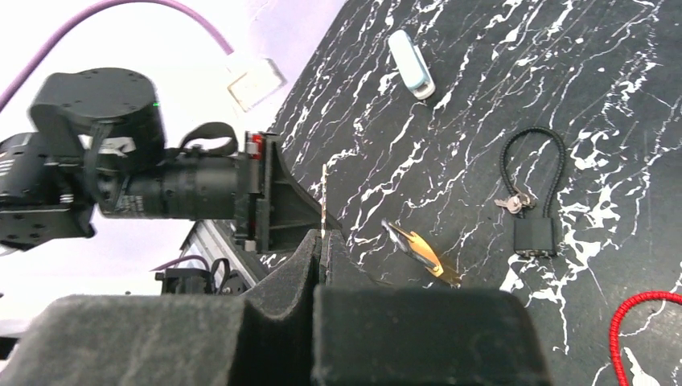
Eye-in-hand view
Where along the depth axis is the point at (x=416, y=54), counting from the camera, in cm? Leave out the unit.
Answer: 48
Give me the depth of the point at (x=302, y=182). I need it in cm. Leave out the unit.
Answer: 59
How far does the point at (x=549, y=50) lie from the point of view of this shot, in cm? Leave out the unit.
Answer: 39
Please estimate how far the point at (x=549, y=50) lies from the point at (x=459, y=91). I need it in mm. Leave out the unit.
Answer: 106
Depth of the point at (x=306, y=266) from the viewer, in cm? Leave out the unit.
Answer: 10
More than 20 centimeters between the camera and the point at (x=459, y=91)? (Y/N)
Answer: Y
